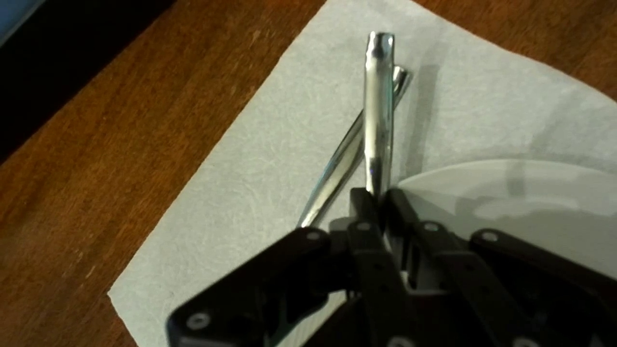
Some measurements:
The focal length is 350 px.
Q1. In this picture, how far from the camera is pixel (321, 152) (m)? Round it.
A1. It's roughly 0.22 m from the lens.

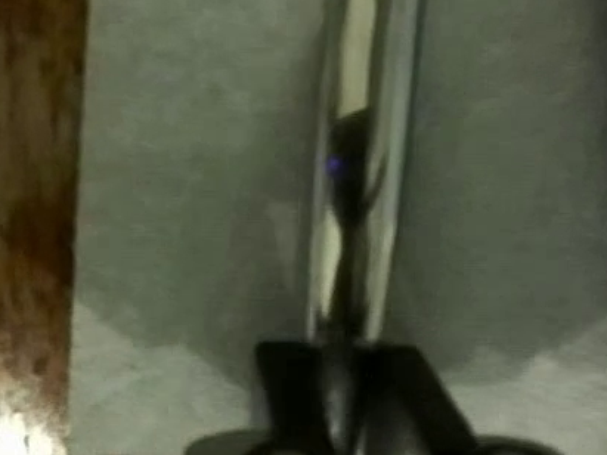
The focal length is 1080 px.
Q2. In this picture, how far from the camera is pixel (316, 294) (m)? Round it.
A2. It's roughly 0.17 m from the lens.

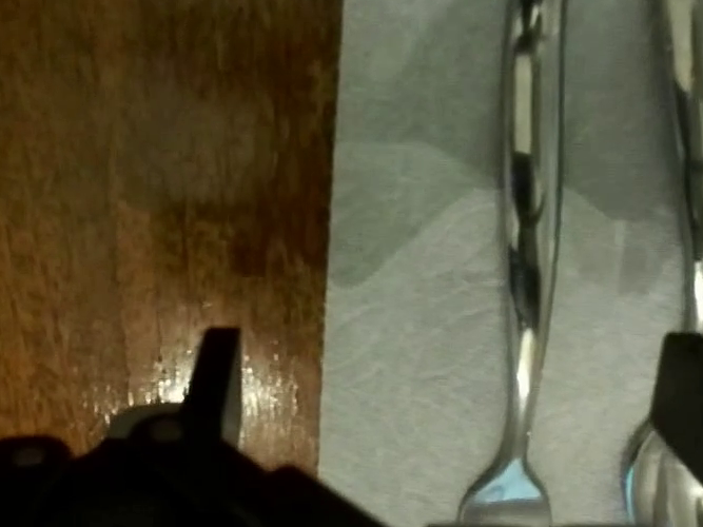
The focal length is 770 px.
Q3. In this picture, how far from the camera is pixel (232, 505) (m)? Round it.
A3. It's roughly 0.09 m from the lens.

